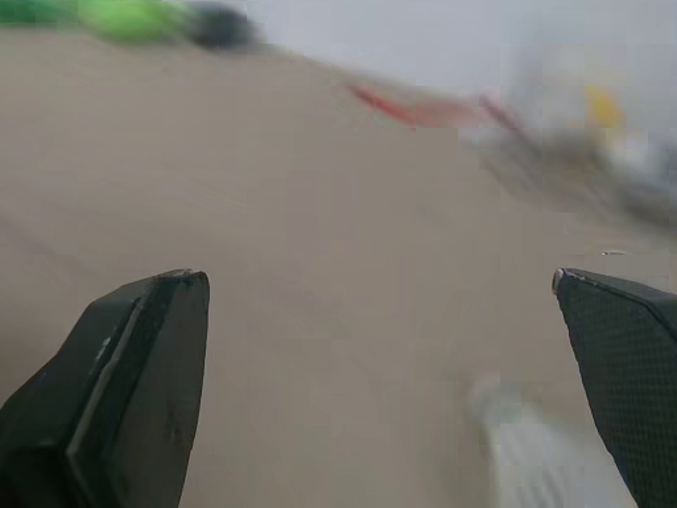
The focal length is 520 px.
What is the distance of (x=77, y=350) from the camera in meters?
0.065

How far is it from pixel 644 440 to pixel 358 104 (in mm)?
526

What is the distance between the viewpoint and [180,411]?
0.079m

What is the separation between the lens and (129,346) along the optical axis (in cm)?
6.6

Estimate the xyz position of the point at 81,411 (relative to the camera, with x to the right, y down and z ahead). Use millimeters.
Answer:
(-28, 17, 57)

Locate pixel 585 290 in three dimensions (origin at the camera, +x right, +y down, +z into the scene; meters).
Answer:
(0.044, 0.007, 0.093)

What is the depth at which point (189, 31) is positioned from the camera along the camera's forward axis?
0.660 metres

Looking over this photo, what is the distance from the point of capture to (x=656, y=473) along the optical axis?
0.073 meters

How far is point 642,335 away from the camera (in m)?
0.076

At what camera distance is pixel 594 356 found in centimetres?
9.1

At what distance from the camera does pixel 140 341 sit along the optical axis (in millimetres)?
68

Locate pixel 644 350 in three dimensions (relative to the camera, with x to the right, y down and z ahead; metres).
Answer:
(0.044, 0.014, 0.075)

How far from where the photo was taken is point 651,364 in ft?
0.242
